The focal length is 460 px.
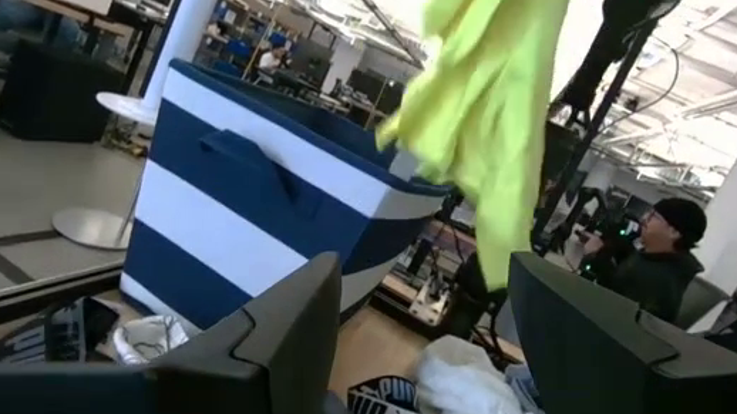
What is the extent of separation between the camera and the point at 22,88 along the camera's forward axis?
120.69 inches

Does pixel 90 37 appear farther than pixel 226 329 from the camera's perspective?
Yes

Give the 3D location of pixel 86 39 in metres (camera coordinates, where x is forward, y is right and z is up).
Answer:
(3.561, -2.164, 1.289)

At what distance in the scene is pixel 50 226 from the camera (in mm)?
2296

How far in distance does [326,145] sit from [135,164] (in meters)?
3.654

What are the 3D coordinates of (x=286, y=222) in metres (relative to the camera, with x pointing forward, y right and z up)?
(0.429, -0.075, -0.014)

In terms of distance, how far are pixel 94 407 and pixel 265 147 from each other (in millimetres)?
399

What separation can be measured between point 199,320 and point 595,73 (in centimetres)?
65.5

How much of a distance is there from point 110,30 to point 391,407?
13.249ft

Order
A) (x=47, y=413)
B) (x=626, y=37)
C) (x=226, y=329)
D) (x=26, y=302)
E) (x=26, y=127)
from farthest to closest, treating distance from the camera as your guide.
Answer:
(x=26, y=127) > (x=626, y=37) > (x=26, y=302) > (x=226, y=329) > (x=47, y=413)

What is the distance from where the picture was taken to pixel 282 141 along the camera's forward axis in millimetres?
416

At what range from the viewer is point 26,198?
2453 mm

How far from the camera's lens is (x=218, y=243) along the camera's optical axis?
1.514 ft

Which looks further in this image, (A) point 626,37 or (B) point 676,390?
(A) point 626,37

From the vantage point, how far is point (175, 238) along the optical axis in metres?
0.480

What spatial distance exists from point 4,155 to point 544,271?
137.31 inches

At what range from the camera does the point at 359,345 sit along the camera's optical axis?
0.655m

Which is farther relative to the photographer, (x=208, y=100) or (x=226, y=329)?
(x=208, y=100)

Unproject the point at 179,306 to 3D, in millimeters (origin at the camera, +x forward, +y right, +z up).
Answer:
(491, -196, -103)

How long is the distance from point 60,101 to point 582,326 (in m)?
3.841

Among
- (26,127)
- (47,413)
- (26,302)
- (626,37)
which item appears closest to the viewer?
(47,413)

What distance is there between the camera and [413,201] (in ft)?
1.452

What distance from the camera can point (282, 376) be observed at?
0.063 meters
